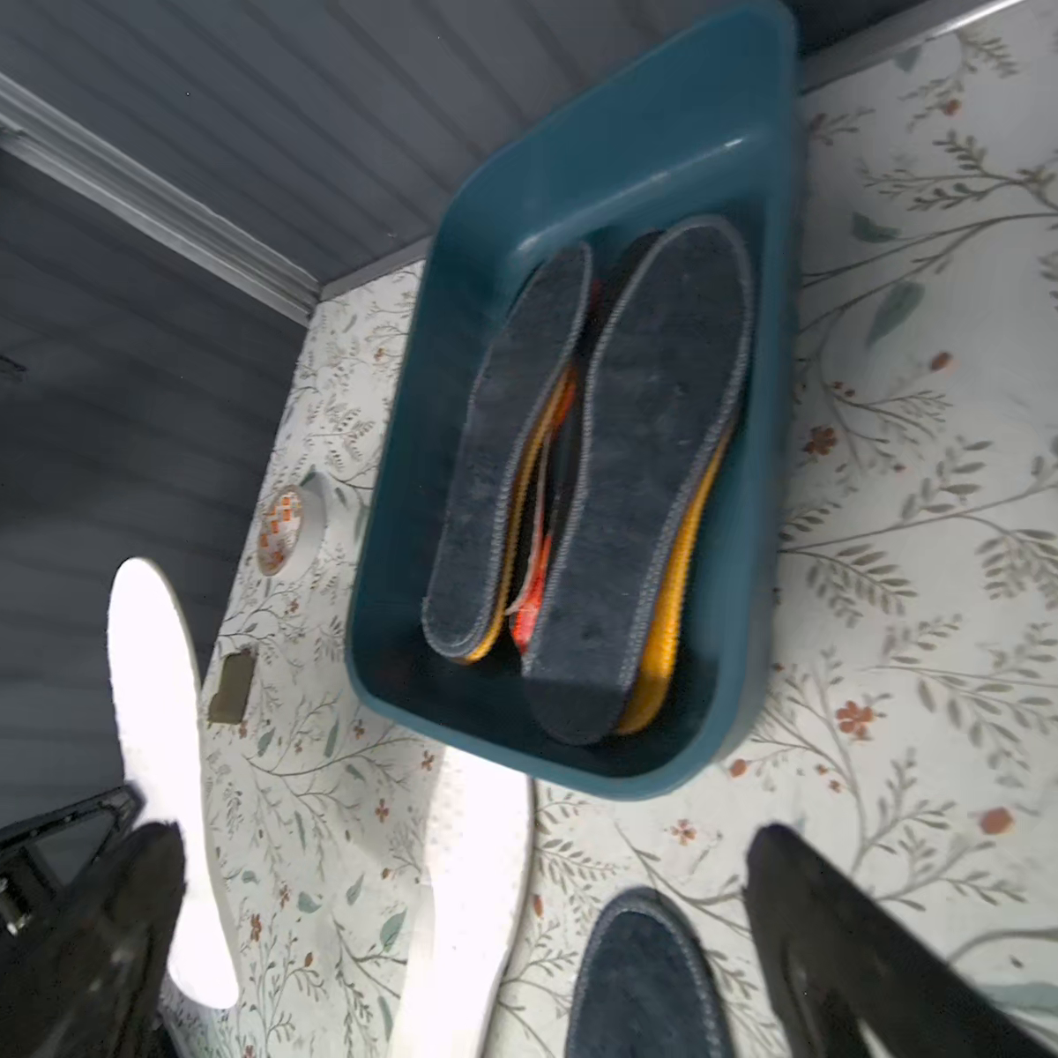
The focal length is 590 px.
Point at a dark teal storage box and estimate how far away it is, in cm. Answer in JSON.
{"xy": [680, 141], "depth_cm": 34.6}
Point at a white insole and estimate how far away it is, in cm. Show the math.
Pixel: (151, 651)
Endpoints: (138, 558), (200, 1003)
Span in pixels = sqrt((200 - 138)**2 + (1003 - 558)**2) = 449 px
Actual span ~ 22.6 cm
Depth = focal length * actual span / span in pixels = 590 * 22.6 / 449 = 29.7 cm
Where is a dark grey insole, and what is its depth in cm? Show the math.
Pixel: (532, 346)
Endpoints: (438, 652), (560, 251)
Span in pixels = sqrt((560 - 438)**2 + (652 - 251)**2) = 419 px
Actual span ~ 25.1 cm
Depth = focal length * actual span / span in pixels = 590 * 25.1 / 419 = 35.3 cm
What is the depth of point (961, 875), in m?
0.20
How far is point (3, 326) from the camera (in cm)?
61.5
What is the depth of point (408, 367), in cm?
41.4
